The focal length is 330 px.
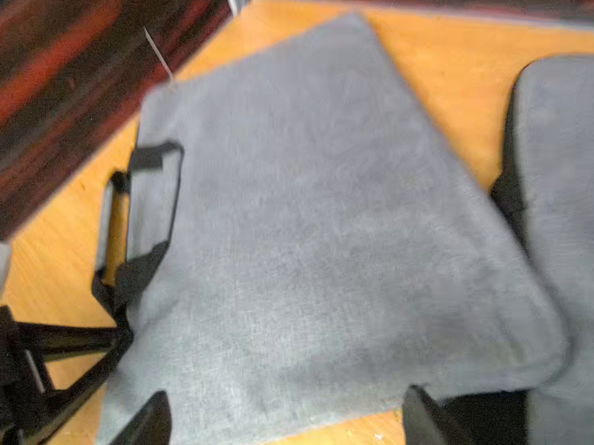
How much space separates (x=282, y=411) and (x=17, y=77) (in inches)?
19.82

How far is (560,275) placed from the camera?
0.666ft

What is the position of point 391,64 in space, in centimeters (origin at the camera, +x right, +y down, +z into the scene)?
(8.8, -13.9, 32.2)

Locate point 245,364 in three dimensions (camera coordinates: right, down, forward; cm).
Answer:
(-3.4, 8.5, 21.3)

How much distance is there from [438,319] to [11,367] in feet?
0.778

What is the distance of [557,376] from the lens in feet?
0.597

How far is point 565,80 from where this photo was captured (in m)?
0.270

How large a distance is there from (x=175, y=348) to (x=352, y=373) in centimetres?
11.9

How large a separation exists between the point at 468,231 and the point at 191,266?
197 millimetres

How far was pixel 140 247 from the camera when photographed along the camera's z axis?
0.928 ft

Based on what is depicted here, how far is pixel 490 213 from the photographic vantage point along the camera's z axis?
22.8 centimetres

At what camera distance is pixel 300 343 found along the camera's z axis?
0.698 feet

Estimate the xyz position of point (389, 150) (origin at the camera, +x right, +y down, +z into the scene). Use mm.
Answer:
(71, -53, 268)

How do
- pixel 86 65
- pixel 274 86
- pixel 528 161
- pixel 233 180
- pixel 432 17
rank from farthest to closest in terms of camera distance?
pixel 86 65, pixel 432 17, pixel 274 86, pixel 233 180, pixel 528 161

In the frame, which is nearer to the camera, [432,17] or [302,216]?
[302,216]

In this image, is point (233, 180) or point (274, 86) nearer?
point (233, 180)

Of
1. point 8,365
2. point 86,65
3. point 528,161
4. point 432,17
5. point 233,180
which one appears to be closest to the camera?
point 8,365

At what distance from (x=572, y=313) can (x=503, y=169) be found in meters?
0.112

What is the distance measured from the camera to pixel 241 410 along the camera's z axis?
20.3 cm

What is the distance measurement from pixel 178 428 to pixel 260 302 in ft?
0.292

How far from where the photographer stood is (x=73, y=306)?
316mm

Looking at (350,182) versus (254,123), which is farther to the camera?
(254,123)

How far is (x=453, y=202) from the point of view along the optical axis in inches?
9.25
